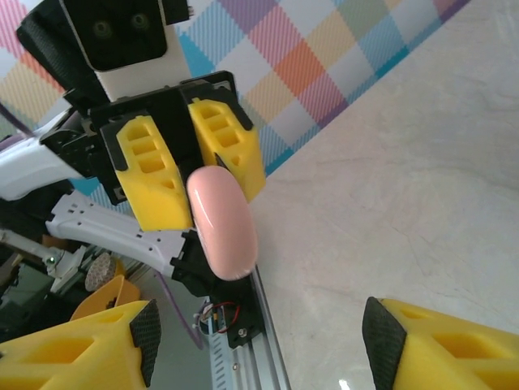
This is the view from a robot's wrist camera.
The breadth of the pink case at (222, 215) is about 2.2 cm.
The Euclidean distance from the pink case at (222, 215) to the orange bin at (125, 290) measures 75.0 cm.
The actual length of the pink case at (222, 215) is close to 4.7 cm.
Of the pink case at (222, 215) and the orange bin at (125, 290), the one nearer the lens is the pink case.
